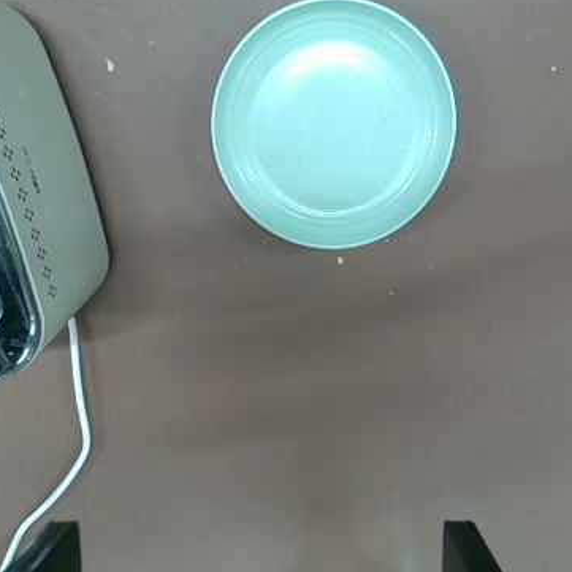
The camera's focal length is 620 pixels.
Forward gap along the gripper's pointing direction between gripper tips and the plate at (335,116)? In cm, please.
About 36.5 cm, forward only.

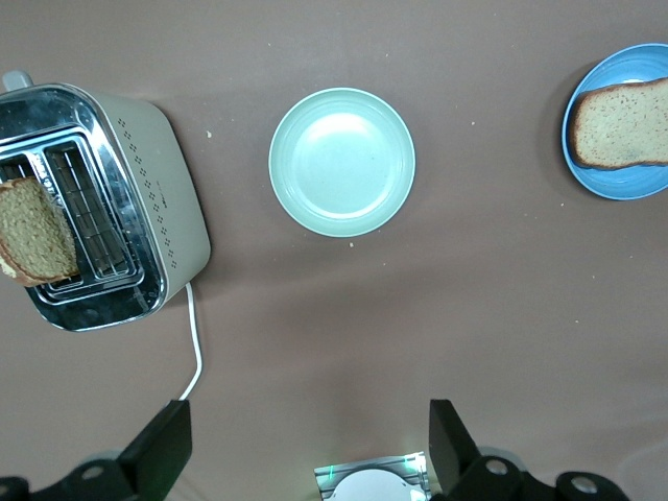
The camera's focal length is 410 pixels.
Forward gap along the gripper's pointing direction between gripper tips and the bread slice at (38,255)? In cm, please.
About 23.8 cm, forward only.

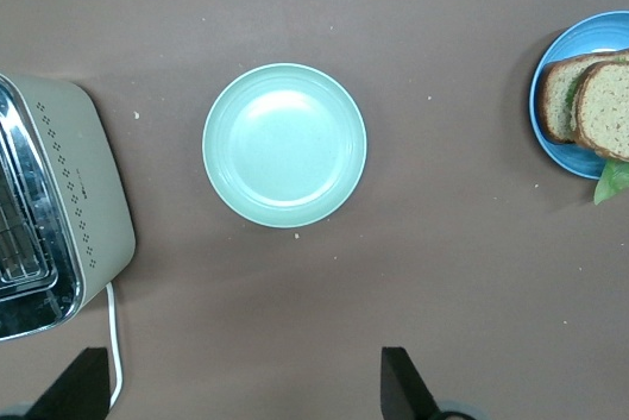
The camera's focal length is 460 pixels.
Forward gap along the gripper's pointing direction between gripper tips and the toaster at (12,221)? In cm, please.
About 26.2 cm, forward only.

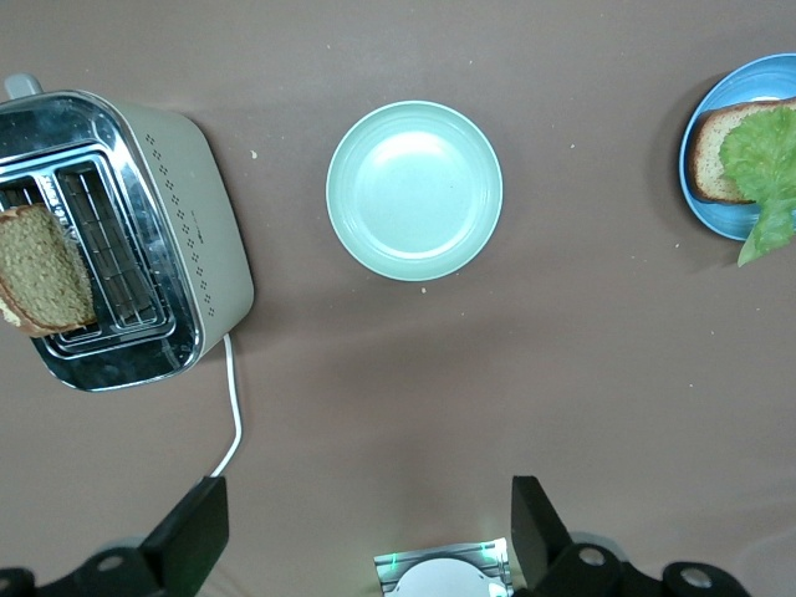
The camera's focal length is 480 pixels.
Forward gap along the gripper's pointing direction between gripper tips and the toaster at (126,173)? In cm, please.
About 23.1 cm, forward only.

